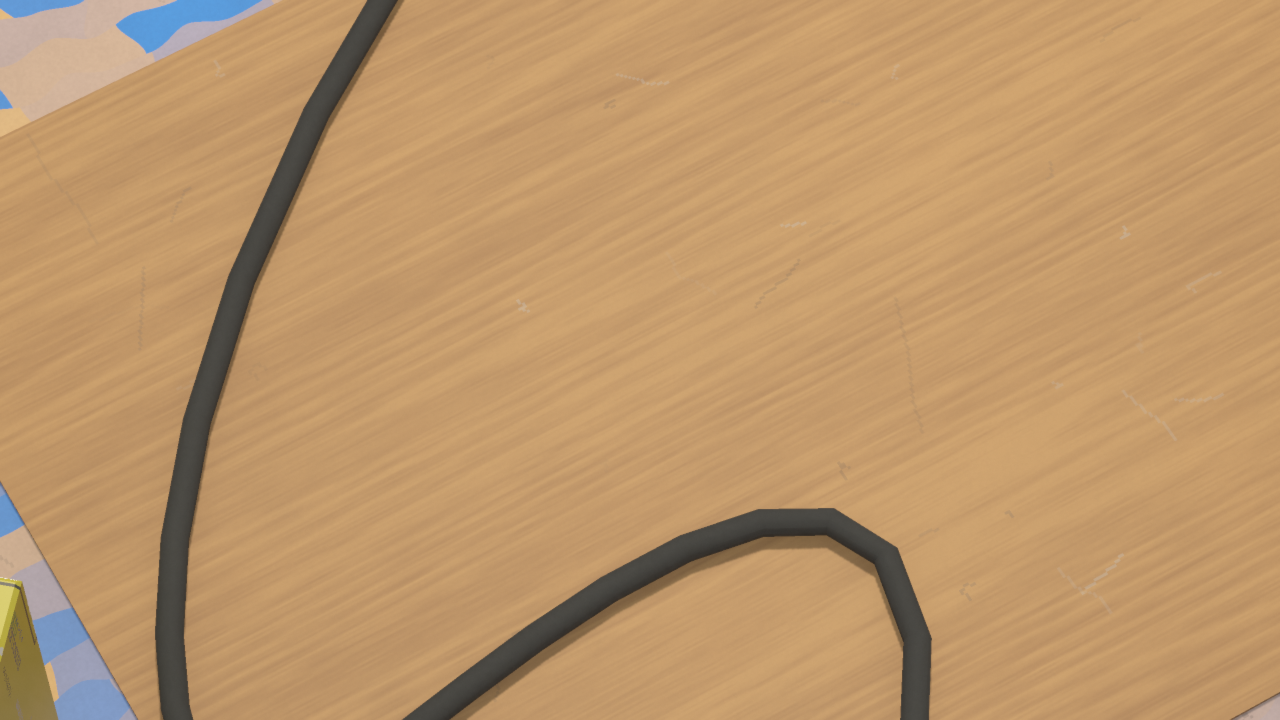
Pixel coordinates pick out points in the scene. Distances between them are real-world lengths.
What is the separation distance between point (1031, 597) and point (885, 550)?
0.088 ft

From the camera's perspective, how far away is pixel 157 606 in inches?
33.22

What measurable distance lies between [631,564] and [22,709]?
11.5 centimetres

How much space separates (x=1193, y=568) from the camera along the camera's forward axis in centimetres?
85.1

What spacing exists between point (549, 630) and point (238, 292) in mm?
87

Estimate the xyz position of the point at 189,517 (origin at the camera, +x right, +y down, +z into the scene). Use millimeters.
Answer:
(-79, 27, 851)

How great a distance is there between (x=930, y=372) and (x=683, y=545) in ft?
0.189

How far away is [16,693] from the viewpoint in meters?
0.784

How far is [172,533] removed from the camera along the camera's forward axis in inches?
33.41

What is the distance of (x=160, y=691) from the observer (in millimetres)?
836

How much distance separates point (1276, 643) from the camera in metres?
0.845

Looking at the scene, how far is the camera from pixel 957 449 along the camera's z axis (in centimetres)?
86.2

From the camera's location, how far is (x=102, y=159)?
2.916 ft

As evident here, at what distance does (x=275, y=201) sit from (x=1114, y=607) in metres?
0.167

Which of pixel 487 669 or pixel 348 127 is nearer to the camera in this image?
pixel 487 669

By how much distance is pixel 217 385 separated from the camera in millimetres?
863

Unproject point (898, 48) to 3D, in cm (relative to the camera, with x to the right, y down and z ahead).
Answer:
(4.8, -5.7, 90.0)

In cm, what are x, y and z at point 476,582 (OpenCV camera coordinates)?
(-2.8, 3.9, 85.0)

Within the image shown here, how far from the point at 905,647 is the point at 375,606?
9.2 cm
